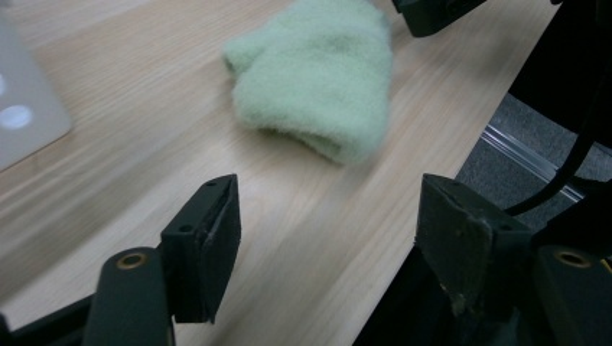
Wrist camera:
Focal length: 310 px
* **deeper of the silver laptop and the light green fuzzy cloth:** The light green fuzzy cloth.
